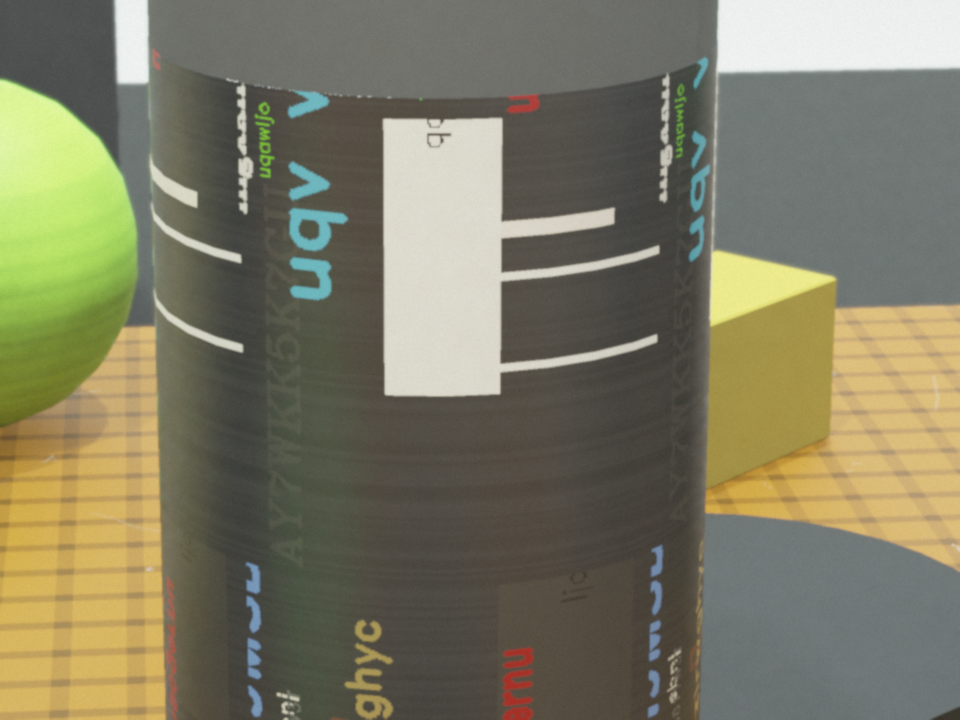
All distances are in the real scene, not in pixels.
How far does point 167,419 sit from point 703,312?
0.07 meters

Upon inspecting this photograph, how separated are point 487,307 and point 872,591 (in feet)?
0.58

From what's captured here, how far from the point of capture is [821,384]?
0.60 m

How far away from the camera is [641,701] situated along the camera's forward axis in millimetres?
385

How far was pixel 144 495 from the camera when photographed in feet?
1.88

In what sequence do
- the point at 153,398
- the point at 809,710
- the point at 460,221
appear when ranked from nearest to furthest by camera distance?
the point at 460,221
the point at 809,710
the point at 153,398

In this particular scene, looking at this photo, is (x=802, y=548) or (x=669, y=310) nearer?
(x=669, y=310)

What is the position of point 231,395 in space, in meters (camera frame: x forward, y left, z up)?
(0.371, 0.029, -0.004)

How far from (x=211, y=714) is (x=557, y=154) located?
84 millimetres

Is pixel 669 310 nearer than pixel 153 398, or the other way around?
pixel 669 310

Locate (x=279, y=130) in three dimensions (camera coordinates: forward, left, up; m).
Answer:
(0.356, 0.022, 0.026)

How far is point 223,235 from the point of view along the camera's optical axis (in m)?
0.36

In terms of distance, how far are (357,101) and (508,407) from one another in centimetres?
3.9

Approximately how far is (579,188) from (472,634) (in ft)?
0.18

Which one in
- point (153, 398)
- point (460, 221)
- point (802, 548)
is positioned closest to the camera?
point (460, 221)

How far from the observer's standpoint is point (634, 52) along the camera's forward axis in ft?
1.18

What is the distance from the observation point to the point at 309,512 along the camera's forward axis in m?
0.37

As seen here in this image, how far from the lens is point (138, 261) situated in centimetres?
398.6

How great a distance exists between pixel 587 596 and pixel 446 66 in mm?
67

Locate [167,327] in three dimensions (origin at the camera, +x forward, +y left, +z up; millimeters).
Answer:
(380, 37, 4)

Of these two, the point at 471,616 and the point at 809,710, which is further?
the point at 809,710

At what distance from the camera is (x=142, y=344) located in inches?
25.92

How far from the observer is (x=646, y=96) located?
1.185ft
